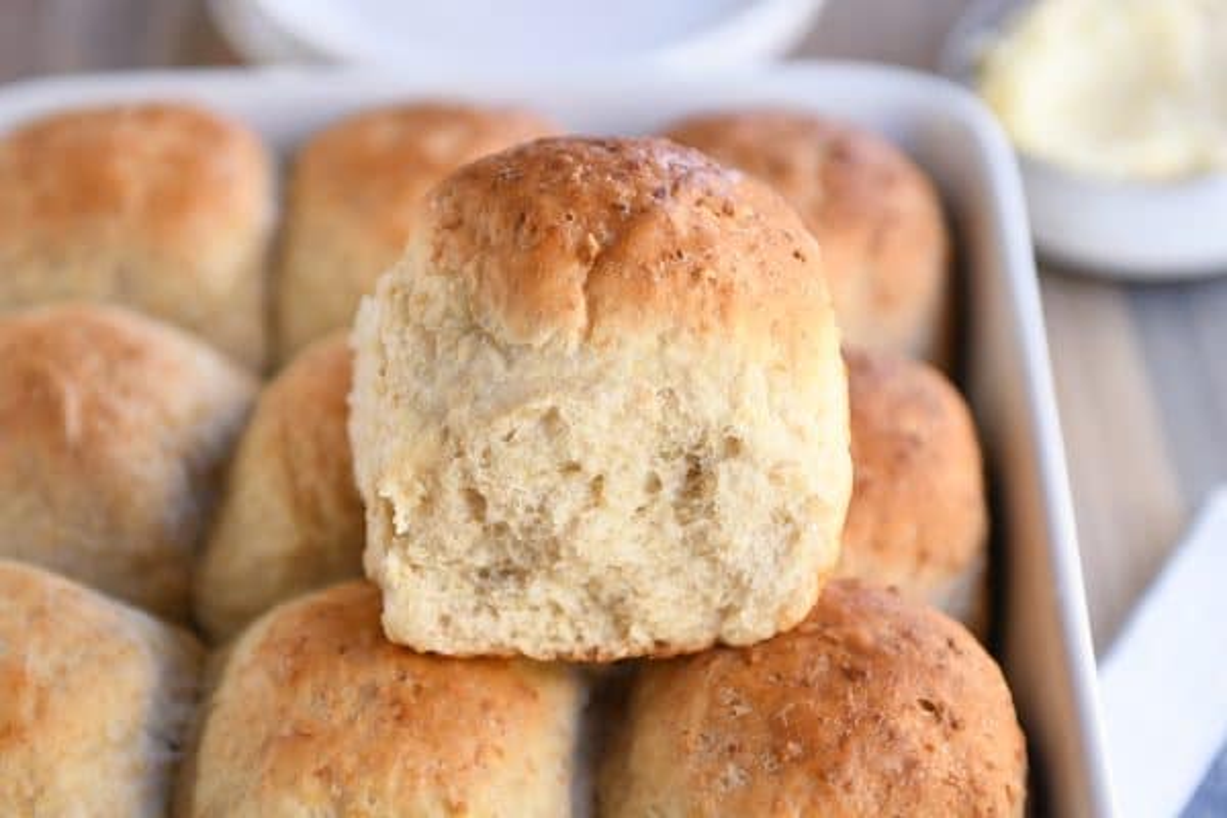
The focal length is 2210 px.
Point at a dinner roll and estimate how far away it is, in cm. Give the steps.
Location: (600, 410)
Edge pixels: (547, 655), (661, 140)
Size in the image = √((661 − 547)² + (655 − 140)²) = 527 px
True size ≈ 7.2 cm
Depth = focal length × true size / size in the image = 2210 × 7.2 / 527 = 30.2 cm
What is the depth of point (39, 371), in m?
0.36
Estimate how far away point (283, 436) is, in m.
0.35
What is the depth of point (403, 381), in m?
0.31
